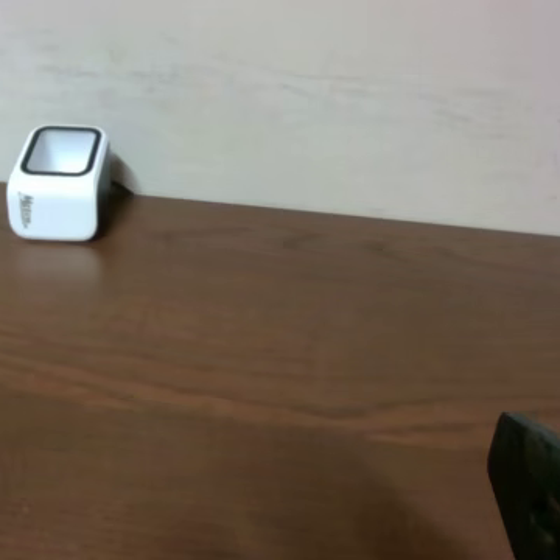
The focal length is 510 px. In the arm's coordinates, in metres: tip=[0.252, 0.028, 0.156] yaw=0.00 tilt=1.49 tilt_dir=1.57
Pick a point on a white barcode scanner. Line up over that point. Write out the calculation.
White barcode scanner: at (58, 181)
Spot straight below the gripper: below the image
Gap right in the image ≈ -0.165 m
Gap up in the image ≈ 0.399 m
Image right, in the arm's axes = (cos(yaw), sin(yaw)) = (cos(0.00), sin(0.00)) = (1.000, 0.000)
Image up, in the arm's axes = (-sin(yaw), cos(yaw)) = (0.000, 1.000)
Move = gap right × image right + gap up × image up = -0.165 × (1.000, 0.000) + 0.399 × (0.000, 1.000) = (-0.165, 0.399) m
Target = tip + move = (0.252, 0.028) + (-0.165, 0.399) = (0.087, 0.427) m
Distance to move = √((-0.165)² + 0.399²) = 0.432 m
Already lined up (within 0.02 m)? 0.432 ≥ 0.02, so no
